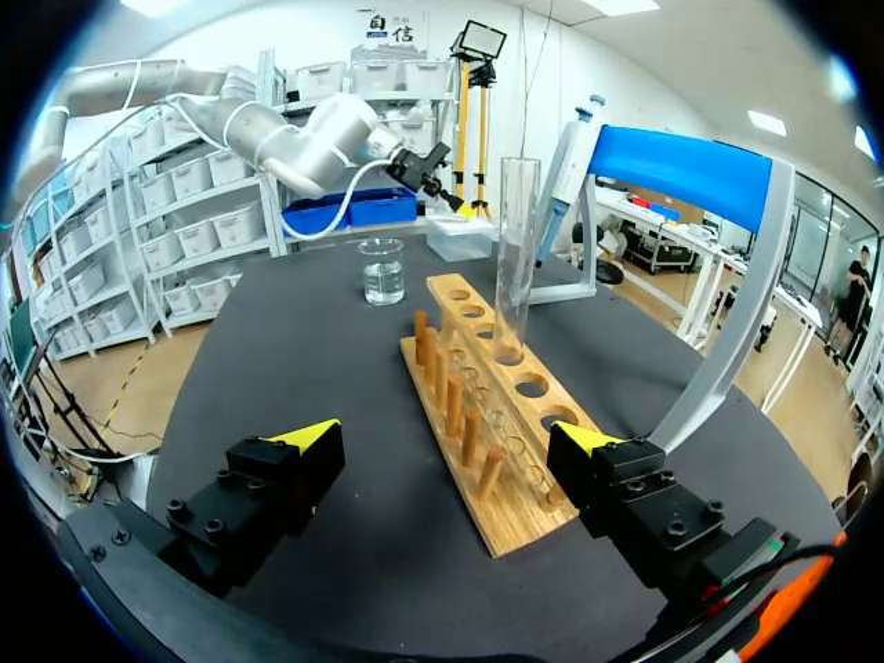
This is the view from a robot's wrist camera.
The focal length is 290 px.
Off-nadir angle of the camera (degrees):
55
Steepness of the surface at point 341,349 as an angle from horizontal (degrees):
0
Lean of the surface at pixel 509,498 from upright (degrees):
89
